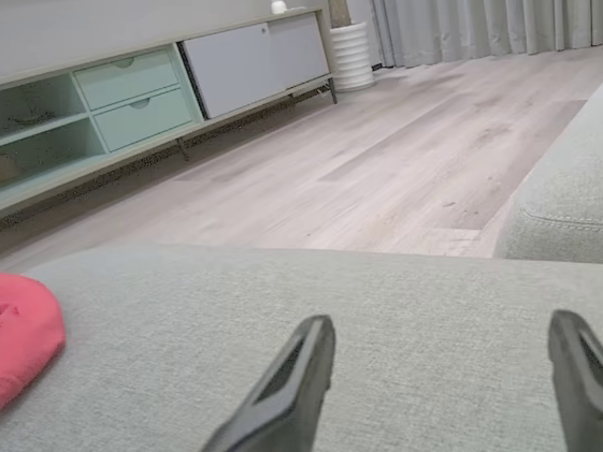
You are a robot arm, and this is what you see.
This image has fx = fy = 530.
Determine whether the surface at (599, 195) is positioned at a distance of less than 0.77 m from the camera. yes
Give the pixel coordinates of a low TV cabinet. (69, 115)
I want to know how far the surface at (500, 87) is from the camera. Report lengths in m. It's roughly 2.50 m from the lens.
